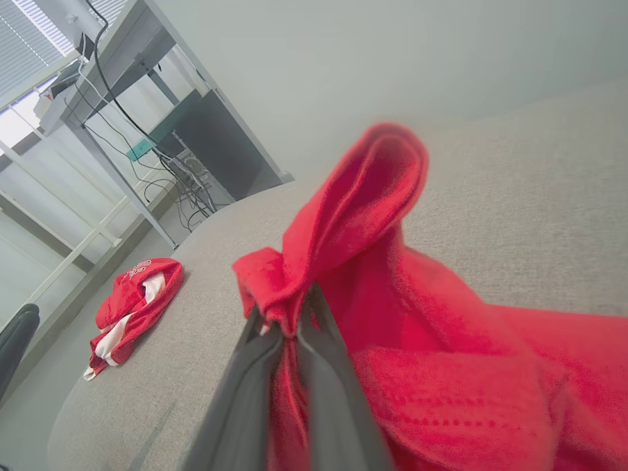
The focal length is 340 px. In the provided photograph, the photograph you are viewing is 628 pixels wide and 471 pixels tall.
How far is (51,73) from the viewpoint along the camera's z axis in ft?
7.421

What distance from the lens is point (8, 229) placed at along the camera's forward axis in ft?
6.570

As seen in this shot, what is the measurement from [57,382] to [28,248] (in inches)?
40.05

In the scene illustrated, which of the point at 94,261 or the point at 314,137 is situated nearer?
the point at 314,137

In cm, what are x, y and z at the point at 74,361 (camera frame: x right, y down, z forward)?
(-122.0, 64.0, 161.5)

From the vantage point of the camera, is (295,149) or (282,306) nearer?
(282,306)

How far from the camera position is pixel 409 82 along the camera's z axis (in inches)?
25.91

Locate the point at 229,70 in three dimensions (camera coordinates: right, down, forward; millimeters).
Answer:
(-193, -375, 796)

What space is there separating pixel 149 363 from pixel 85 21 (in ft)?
3.573

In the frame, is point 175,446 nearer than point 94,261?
Yes

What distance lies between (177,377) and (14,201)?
241.8 cm

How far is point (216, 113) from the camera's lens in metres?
1.761

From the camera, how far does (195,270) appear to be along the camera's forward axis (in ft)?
1.533

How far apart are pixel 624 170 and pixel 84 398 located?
0.585 m

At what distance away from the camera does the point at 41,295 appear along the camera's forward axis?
2.072 metres

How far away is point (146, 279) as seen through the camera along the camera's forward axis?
45.1 cm

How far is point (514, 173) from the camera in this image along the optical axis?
26.5 centimetres

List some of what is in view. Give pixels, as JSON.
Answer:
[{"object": "red cloth", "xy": [355, 210]}]
